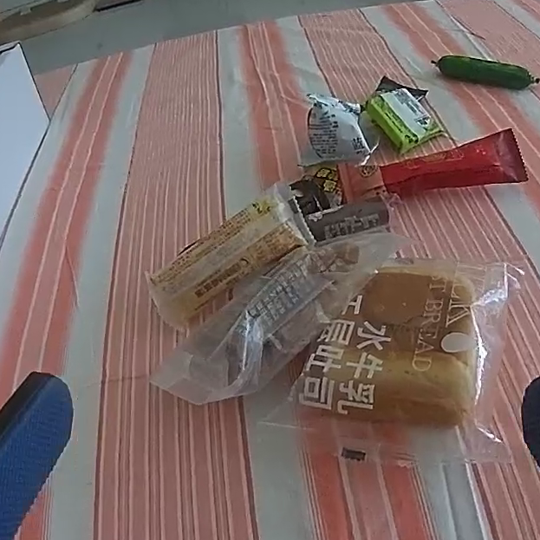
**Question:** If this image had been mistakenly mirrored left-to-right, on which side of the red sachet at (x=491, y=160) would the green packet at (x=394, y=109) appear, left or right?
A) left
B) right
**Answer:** B

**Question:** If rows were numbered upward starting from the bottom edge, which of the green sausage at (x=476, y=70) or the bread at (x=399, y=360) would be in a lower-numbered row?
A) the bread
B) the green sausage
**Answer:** A

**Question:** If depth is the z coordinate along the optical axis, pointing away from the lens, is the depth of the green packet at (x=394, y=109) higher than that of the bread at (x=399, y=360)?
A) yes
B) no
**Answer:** A

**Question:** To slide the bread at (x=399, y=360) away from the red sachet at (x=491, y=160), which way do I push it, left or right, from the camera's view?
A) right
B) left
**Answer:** B

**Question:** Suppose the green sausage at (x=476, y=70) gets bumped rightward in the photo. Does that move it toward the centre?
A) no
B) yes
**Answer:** A

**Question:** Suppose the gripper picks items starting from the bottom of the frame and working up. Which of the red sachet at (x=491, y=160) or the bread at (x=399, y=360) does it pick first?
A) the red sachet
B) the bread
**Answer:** B

